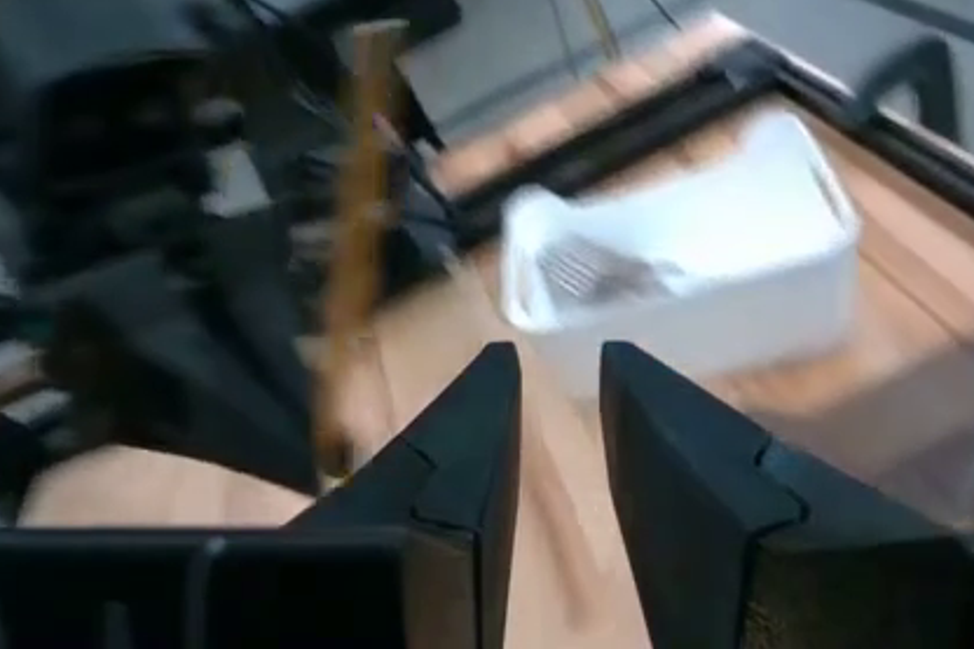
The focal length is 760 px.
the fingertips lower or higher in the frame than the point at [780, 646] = higher
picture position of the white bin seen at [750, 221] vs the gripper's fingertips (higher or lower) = higher
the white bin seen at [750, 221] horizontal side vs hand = right
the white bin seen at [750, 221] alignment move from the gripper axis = right: 157 mm; down: 110 mm
